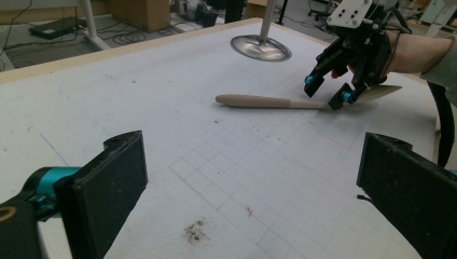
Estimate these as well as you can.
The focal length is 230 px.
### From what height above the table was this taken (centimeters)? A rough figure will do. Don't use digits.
Twenty centimetres.

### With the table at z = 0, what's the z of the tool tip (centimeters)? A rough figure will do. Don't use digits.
Twelve centimetres.

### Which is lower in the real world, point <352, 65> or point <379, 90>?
Point <379, 90>.

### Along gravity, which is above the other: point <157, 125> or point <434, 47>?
Point <434, 47>.

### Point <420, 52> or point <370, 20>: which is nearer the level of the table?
Point <420, 52>.

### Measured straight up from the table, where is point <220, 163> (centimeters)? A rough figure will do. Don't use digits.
Zero centimetres.

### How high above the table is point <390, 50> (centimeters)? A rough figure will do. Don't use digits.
Eleven centimetres.

